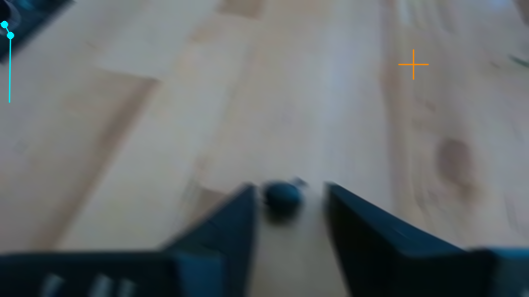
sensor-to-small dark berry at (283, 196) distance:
10.3 centimetres.
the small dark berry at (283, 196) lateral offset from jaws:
Left by 0.5 centimetres.
